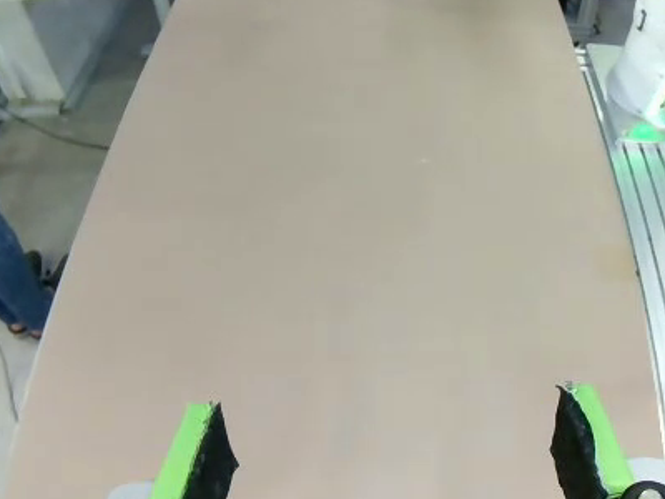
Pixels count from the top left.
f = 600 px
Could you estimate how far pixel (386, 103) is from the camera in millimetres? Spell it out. seven hundred twenty-nine millimetres
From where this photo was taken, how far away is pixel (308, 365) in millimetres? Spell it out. five hundred forty-one millimetres
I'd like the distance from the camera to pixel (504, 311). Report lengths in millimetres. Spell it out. five hundred sixty millimetres
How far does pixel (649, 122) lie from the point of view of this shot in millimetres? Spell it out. eight hundred seventy-seven millimetres
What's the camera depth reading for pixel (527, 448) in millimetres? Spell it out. four hundred eighty-three millimetres
